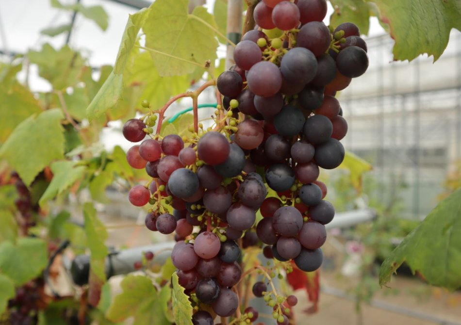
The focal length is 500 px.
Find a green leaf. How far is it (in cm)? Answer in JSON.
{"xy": [95, 251], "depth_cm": 43.7}
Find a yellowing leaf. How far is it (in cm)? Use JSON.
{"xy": [62, 178], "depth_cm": 46.8}
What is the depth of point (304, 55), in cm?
27.0
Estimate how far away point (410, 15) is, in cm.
29.4
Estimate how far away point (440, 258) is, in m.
0.274
